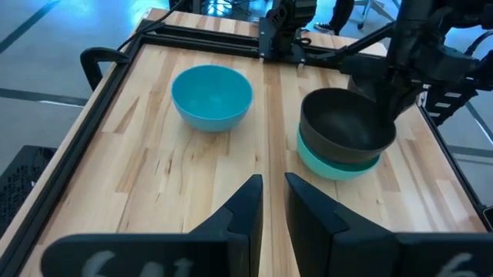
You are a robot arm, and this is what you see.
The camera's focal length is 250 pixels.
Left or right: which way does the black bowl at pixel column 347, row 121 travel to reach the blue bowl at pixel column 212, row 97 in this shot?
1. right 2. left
2
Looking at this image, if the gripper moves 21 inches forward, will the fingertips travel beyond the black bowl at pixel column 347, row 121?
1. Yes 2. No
1
